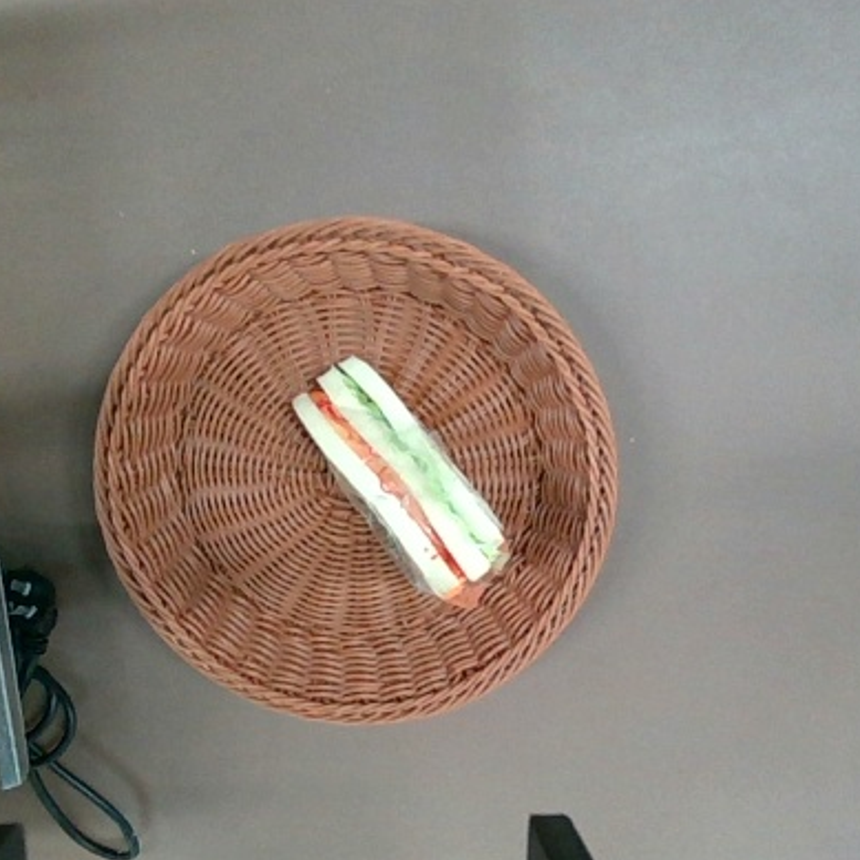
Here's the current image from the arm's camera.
To push the basket seen at (200,549) aside, should the gripper travel along the right or left part of the frame?
1) right
2) left
2

For someone behind the camera facing the same way, is the basket seen at (200,549) on their left-hand side?
1) no
2) yes
2

